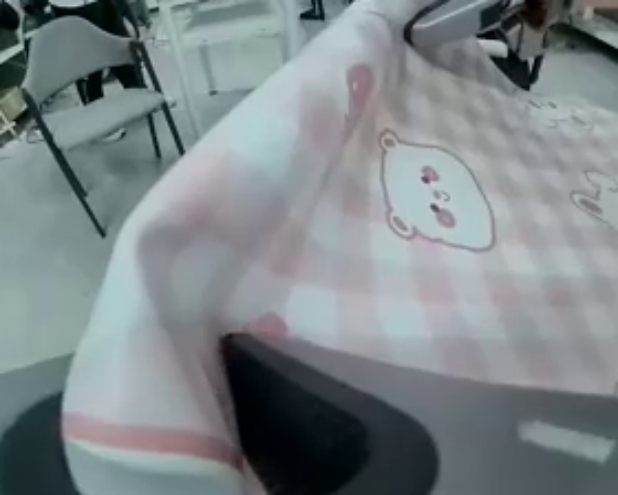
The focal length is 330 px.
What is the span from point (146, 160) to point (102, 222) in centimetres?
44.6

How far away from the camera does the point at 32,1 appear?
943mm

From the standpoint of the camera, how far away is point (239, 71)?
7.213 feet

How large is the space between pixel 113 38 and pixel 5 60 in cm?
177.1

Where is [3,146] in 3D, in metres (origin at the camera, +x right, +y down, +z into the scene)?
(-2.153, -0.651, 1.643)

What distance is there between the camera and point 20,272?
103.7cm

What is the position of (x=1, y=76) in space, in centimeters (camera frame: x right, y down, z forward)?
(-236.9, -129.8, 163.8)

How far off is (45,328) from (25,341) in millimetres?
85

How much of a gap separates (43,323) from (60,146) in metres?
0.63

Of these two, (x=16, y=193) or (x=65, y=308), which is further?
(x=16, y=193)

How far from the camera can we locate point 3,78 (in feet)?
5.45

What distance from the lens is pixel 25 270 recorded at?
1.05m

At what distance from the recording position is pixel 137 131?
5.559 feet

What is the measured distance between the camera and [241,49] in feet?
8.28

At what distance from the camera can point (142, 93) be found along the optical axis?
1070mm

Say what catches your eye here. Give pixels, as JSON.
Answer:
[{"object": "tablecloth", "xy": [484, 211]}]
